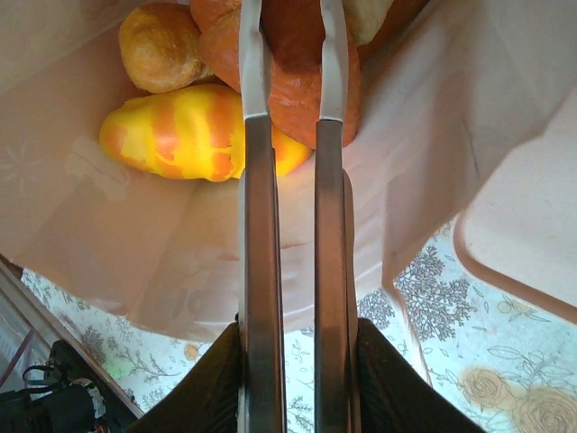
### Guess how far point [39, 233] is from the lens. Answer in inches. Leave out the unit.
5.9

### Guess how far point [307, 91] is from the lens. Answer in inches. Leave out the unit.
5.8

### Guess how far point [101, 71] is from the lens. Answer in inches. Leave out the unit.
7.3

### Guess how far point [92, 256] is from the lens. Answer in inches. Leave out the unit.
6.6

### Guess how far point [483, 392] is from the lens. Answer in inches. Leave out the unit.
10.1

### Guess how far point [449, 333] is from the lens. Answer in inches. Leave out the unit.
10.5

